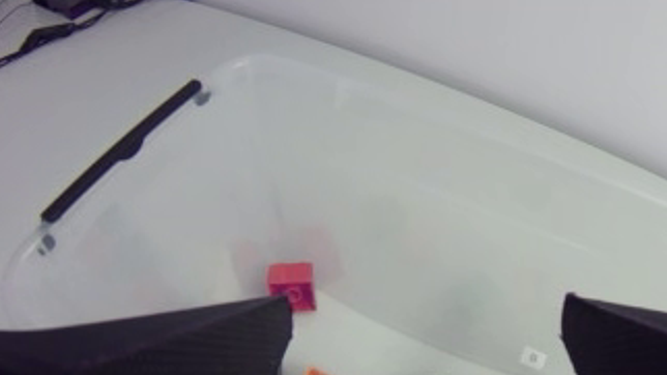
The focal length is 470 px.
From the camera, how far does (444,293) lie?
0.279 m

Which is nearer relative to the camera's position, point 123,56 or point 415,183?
point 415,183

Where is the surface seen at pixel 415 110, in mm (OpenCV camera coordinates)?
(38, -37, 220)

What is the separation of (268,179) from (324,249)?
61mm

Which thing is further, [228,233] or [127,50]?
[127,50]

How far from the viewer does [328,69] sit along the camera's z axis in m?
0.566

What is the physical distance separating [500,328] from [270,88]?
198mm

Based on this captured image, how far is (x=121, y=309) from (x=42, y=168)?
343mm

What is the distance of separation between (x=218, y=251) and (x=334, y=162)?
93mm

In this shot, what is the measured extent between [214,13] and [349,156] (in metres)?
0.543

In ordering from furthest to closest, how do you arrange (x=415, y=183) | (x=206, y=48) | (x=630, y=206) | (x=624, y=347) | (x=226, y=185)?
(x=206, y=48), (x=226, y=185), (x=415, y=183), (x=630, y=206), (x=624, y=347)

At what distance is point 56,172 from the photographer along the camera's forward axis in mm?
464

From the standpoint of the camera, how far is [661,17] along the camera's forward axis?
13.26 inches

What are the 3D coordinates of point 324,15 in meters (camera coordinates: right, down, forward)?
(-0.019, -0.226, 0.596)

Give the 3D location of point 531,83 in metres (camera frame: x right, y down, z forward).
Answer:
(0.213, -0.115, 0.474)

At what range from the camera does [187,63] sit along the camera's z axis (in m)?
0.594

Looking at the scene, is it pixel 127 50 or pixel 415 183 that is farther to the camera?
pixel 127 50

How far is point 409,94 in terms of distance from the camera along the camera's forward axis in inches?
20.67

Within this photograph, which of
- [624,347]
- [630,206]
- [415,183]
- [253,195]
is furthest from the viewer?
[253,195]

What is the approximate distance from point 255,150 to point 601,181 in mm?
193

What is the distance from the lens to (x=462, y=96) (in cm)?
52.1

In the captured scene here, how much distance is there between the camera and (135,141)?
0.680ft

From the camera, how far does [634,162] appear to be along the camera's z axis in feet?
1.459
